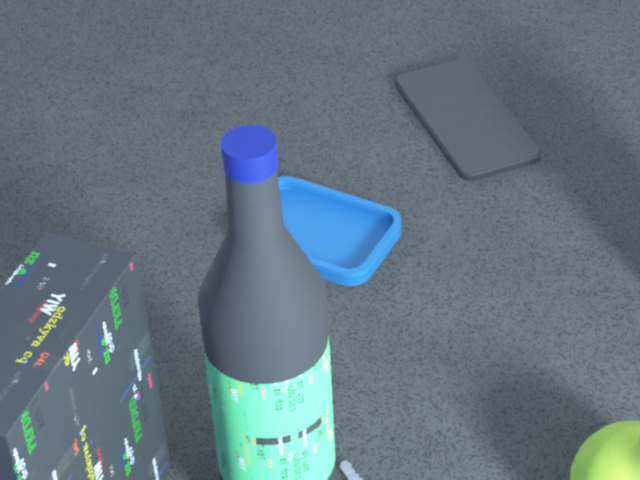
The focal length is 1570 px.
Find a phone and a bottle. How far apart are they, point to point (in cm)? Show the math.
Phone: pixel (467, 120), depth ~ 133.1 cm
Bottle: pixel (265, 330), depth ~ 89.3 cm
Gap in the image plane ~ 21.9 cm
Depth gap = 133.1 - 89.3 = 43.8 cm
Straight-line distance = sqrt(gap in the image plane**2 + depth gap**2) = sqrt(21.9**2 + 43.8**2) = 49.0 cm
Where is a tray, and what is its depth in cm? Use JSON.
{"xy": [338, 229], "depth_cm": 124.1}
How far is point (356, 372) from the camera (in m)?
1.129
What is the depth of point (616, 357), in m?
1.130
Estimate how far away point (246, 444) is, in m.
0.959
